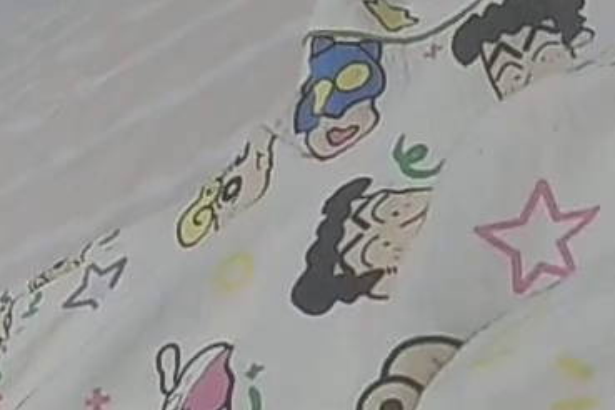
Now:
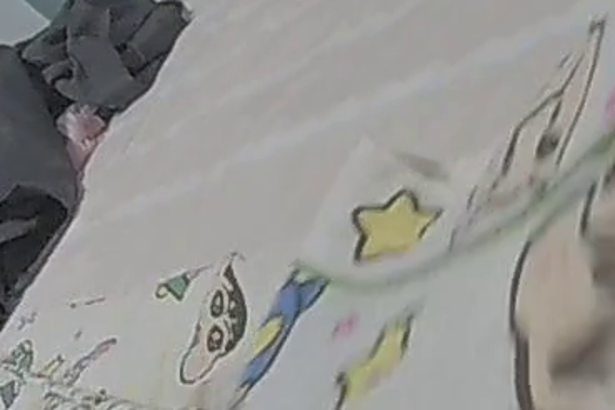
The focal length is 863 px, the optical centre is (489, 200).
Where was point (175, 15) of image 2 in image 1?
out of view
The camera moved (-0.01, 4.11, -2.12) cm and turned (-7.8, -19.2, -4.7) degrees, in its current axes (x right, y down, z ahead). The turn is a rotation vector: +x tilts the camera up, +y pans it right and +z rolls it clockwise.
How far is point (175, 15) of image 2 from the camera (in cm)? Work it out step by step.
In image 1: out of view, so can't triangulate
Estimated depth ≈ 90.2 cm
